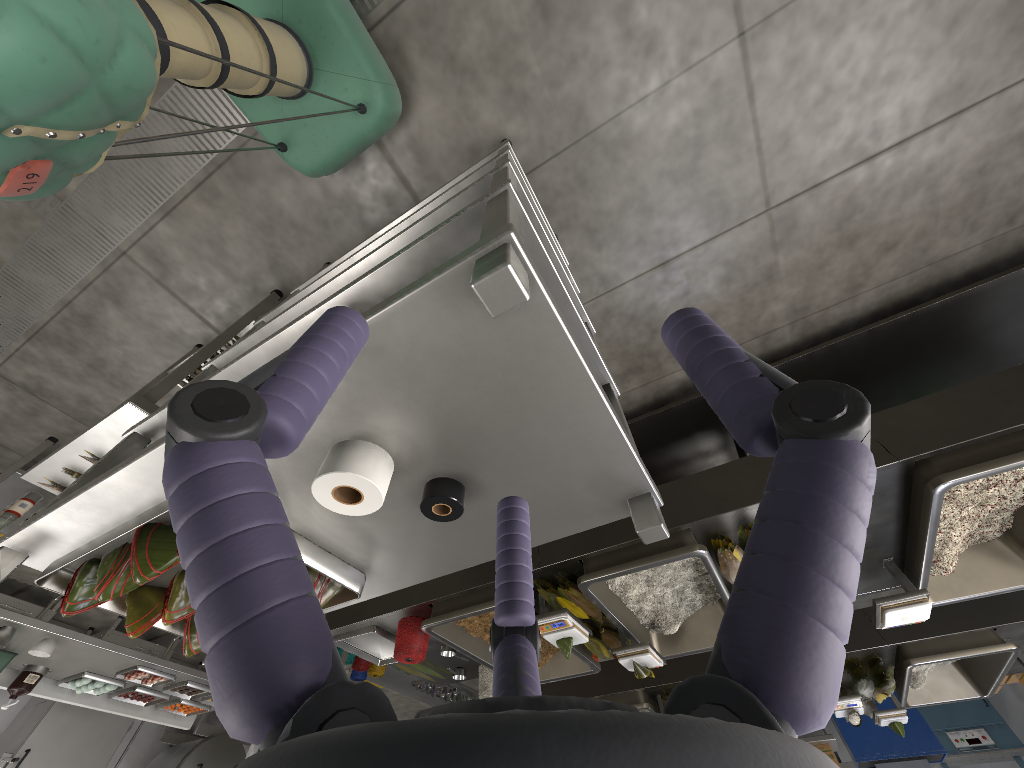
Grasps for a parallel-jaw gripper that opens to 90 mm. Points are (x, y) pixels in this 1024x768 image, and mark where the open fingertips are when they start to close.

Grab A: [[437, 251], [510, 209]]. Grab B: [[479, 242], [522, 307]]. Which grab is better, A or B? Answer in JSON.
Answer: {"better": "B", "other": "misses"}

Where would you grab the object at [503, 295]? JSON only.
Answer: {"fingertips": [[470, 293], [532, 259]]}

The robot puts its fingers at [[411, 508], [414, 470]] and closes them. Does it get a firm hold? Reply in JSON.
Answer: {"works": false, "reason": "slips"}

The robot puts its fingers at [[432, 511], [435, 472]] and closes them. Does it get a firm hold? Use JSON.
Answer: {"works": true}

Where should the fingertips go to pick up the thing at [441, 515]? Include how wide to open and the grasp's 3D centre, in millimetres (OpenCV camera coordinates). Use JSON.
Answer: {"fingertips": [[415, 489], [473, 496]], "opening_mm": 76, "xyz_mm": [-89, 144, 491]}

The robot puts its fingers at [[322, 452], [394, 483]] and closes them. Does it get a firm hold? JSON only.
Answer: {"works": true}

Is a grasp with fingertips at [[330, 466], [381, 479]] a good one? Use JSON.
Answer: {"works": false, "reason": "too_narrow"}

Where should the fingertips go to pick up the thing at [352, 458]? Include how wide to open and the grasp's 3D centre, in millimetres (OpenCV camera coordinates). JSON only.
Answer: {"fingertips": [[317, 461], [393, 484]], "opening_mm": 90, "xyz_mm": [-186, 107, 447]}

